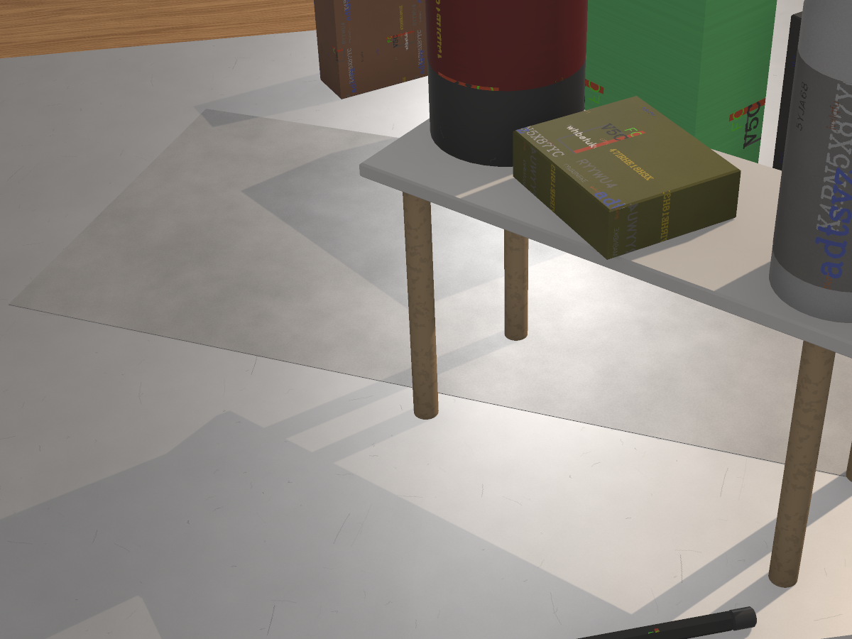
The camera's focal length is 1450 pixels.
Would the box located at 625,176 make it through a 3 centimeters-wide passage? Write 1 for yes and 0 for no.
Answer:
0
